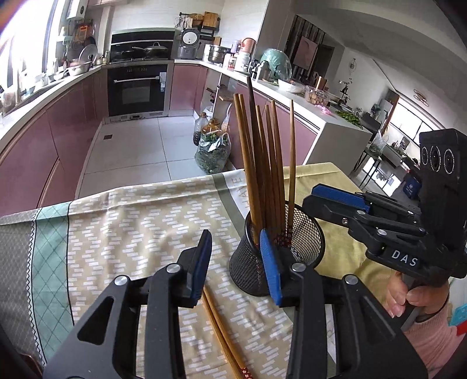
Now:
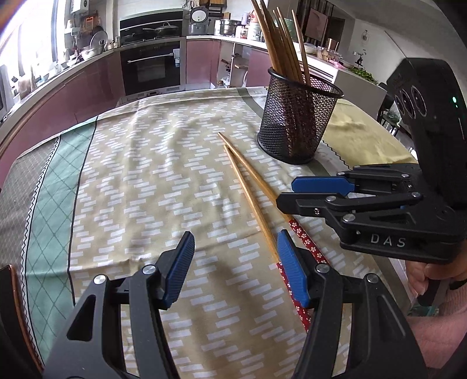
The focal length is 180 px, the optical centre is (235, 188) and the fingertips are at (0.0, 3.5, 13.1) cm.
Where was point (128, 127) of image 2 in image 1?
[101, 236]
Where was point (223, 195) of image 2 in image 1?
[198, 337]
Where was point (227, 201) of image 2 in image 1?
[201, 342]
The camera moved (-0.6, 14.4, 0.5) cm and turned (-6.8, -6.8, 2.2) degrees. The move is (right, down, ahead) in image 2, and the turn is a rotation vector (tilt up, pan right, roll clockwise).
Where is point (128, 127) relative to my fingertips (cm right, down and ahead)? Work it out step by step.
In image 1: (101, 236)
Lens distortion: too large to triangulate
Depth by eye ~ 22.4 cm
Right of the camera ~ -16.1 cm
Down from the camera ~ -9.2 cm
From the fingertips = (right, down, depth) - fingertips = (-16.1, -9.2, 22.4) - (0.0, 3.5, 13.1) = (-16.1, -12.7, 9.3) cm
If I closed now, would that point be between the fingertips? no
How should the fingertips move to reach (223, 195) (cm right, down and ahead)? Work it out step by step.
In image 1: (198, 337)
Lens distortion: too large to triangulate
Depth by eye ~ 16.6 cm
Right of the camera = (x - centre x) * depth / focal length = (223 - 235) * 16.6 / 180 = -1.1 cm
Down from the camera = (y - centre y) * depth / focal length = (195 - 188) * 16.6 / 180 = 0.6 cm
From the fingertips = (right, down, depth) - fingertips = (-1.1, 0.6, 16.6) - (0.0, 3.5, 13.1) = (-1.1, -2.9, 3.5) cm
If I closed now, would that point be between the fingertips? no
